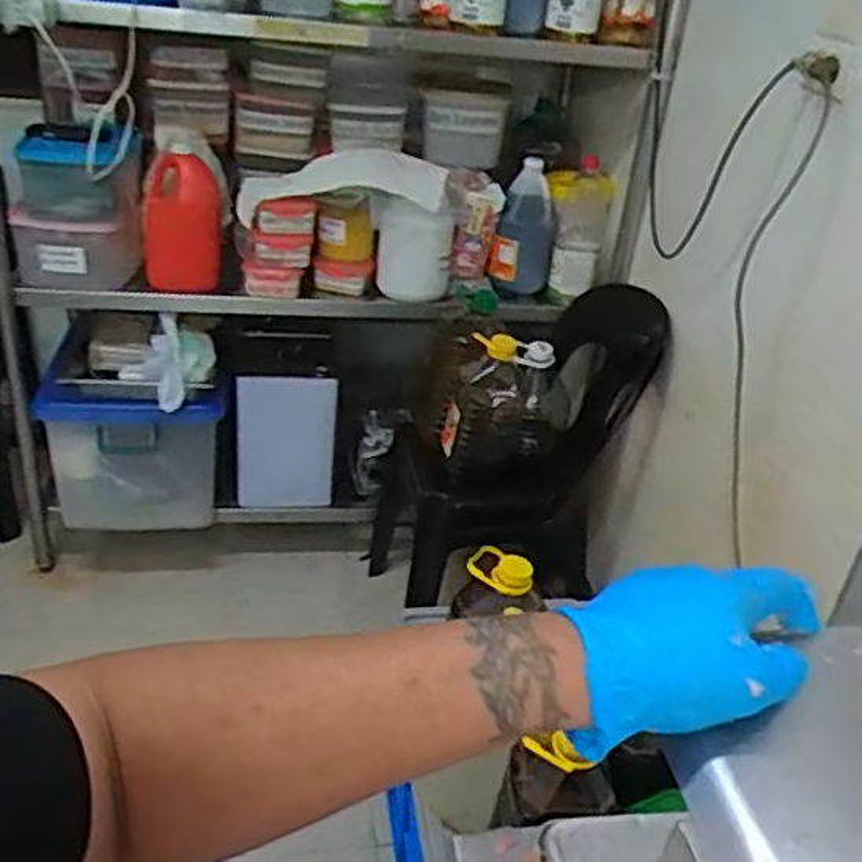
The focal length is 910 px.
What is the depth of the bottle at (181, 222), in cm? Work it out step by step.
Endpoints: (181, 152), (181, 293)
Real size ≈ 26.3 cm
Size in pixels = 293 − 152 = 141 px
Depth = focal length × real size ÷ size in pixels = 910 × 26.3 ÷ 141 = 169.7 cm
